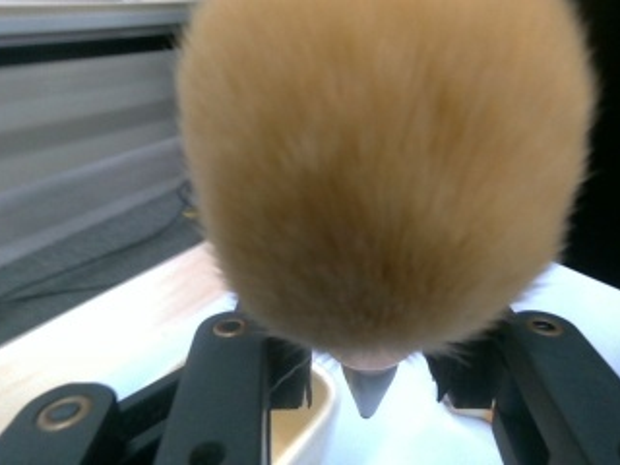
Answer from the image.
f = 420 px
Q1. What's the z-distance of the surface at (14,266) from the camera? Reply in plain English.
A1. 4.5 feet from the camera.

Q2. Could you estimate how far the surface at (611,347) is from the camera? Reply in plain English.
A2. It's 1.4 feet away.

Q3. Let me know the depth of the surface at (105,177). Reply in plain English.
A3. About 5.4 feet.

Q4. Are the camera and the surface at (101,185) separated by more than 4 feet? (Y/N)
A4. Y

Q5. What depth would a depth sensor at the camera report for the surface at (169,231)? Reply in plain English.
A5. The depth is 5.3 feet.

Q6. 3 feet — is the surface at (105,254) closer than that to the camera? (Y/N)
A6. N

Q7. Give the 3D distance separating the surface at (105,254) and the surface at (86,260). Reply in plain English.
A7. ~0.2 feet

